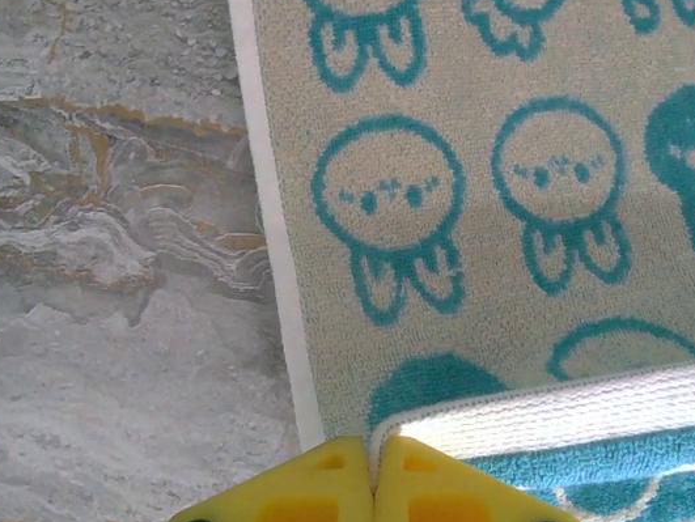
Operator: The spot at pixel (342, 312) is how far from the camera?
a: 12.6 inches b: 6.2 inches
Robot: b
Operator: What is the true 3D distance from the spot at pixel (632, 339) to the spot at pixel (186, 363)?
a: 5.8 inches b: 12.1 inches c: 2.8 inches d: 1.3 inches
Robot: a
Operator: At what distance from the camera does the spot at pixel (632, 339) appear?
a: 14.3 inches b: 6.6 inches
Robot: b
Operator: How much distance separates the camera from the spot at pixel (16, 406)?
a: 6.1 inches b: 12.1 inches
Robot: a
